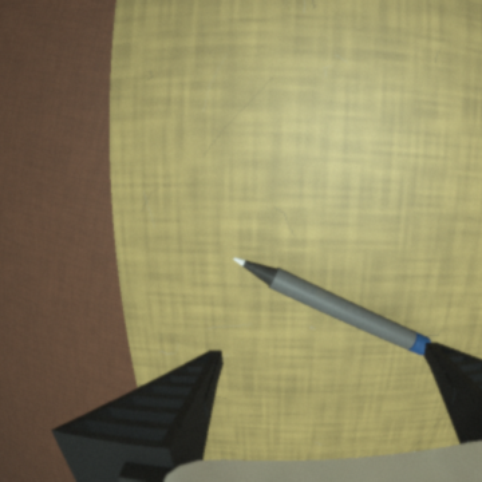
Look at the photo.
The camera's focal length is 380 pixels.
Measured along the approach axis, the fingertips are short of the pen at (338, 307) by 33 millimetres.
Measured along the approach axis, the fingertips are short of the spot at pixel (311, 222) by 42 millimetres.
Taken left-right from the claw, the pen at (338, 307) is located 8 millimetres to the right.
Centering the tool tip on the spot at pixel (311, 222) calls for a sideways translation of 4 millimetres to the left.
